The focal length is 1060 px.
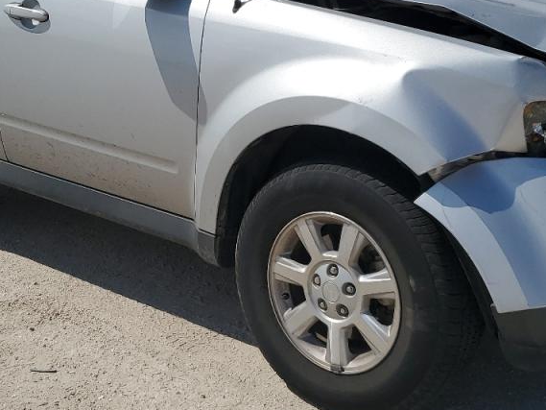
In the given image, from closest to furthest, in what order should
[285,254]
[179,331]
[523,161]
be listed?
[523,161] < [285,254] < [179,331]

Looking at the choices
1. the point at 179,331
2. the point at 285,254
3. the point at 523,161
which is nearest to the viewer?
the point at 523,161

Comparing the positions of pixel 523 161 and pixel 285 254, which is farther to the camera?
pixel 285 254

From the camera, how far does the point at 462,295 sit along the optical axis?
3082 mm

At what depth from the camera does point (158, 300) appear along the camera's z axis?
14.7 ft

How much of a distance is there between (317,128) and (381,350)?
2.36ft

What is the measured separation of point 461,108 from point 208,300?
1835 millimetres

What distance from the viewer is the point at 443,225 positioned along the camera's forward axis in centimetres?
297

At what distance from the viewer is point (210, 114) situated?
3.60m

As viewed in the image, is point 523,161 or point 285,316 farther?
point 285,316

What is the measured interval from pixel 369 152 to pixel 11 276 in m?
2.12

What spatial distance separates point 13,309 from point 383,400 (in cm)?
178

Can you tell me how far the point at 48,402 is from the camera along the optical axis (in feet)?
11.7

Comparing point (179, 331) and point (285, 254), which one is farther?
point (179, 331)

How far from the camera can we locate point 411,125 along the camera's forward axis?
119 inches

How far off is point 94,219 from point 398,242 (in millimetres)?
2781

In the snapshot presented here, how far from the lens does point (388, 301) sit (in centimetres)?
325

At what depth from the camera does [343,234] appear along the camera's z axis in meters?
3.27

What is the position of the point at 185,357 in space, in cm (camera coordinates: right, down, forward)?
(-32, 56, 392)

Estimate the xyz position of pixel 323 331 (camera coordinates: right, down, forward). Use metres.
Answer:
(0.17, 0.41, 3.48)

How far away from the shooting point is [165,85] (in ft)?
12.2

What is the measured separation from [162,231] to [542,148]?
154cm

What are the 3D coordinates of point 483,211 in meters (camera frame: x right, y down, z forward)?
(0.57, 0.02, 2.92)
